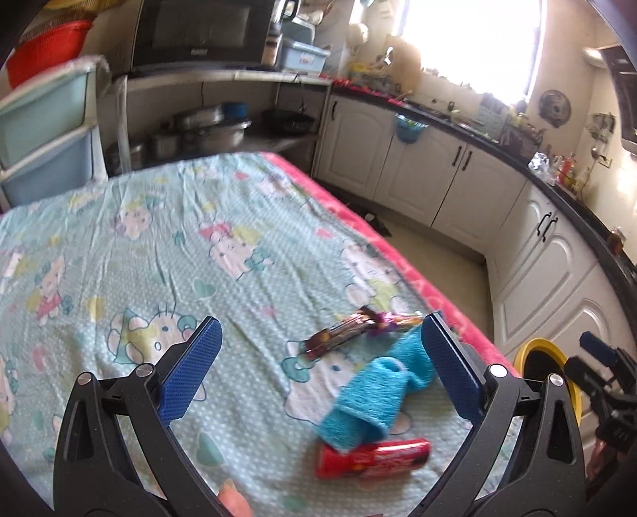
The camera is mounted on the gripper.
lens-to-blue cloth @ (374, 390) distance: 16.3cm
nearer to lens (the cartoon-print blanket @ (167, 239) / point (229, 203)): The cartoon-print blanket @ (167, 239)
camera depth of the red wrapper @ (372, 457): 13.1cm
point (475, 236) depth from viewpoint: 130.8cm
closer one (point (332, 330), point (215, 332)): Point (215, 332)
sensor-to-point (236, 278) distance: 27.6cm
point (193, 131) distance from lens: 73.5cm
